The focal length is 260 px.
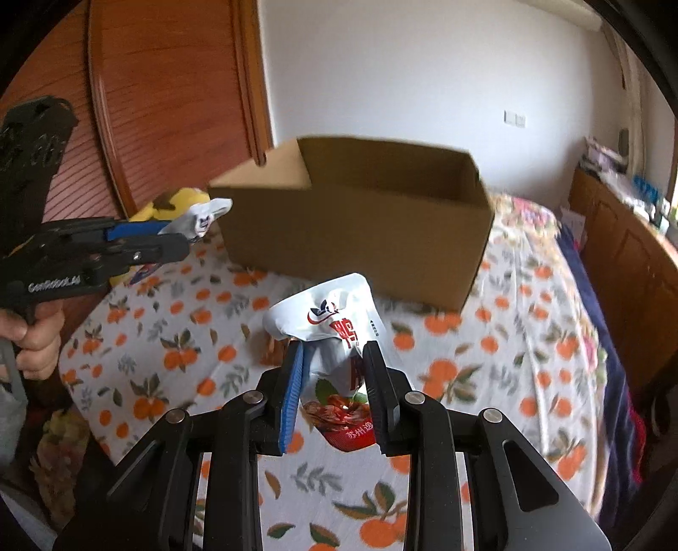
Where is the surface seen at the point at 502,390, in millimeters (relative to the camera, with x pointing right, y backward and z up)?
(155, -185, -100)

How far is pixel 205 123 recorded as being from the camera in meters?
0.80

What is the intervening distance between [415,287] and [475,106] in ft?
6.05

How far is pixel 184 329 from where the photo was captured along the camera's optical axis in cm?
26.4

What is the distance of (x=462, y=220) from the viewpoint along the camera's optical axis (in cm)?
19.1

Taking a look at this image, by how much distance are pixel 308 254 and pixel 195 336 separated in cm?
15.6

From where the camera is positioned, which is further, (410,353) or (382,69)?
(382,69)

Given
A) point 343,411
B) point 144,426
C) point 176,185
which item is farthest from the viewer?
point 176,185

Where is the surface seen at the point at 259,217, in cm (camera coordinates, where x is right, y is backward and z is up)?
(-7.9, -26.8, 6.8)

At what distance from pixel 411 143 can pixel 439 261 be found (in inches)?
9.47

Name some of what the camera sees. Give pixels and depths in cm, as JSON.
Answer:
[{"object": "white-and-red snack bag", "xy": [335, 335], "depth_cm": 11.9}, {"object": "yellow plush toy", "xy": [178, 201], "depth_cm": 60.6}, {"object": "orange-print bedsheet", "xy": [178, 339], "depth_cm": 25.2}]

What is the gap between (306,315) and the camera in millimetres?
127

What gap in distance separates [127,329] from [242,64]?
3.857 ft

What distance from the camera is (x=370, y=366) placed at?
0.10m

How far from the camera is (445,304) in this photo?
258 millimetres

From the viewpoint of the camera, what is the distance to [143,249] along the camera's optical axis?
0.12m

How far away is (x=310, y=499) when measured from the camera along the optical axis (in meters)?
0.14

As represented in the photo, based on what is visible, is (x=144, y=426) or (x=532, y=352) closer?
(x=144, y=426)
